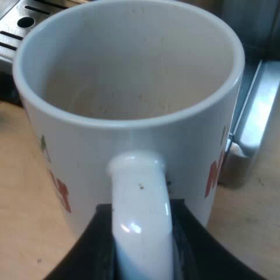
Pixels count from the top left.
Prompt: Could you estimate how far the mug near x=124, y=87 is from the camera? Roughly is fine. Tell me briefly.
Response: That's 0.18 meters.

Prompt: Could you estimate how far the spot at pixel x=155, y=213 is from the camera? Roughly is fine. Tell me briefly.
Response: That's 0.09 meters.

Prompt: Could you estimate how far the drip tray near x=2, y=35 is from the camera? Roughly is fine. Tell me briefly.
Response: That's 0.39 meters.

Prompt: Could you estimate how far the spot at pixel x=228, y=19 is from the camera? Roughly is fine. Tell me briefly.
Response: That's 0.35 meters.

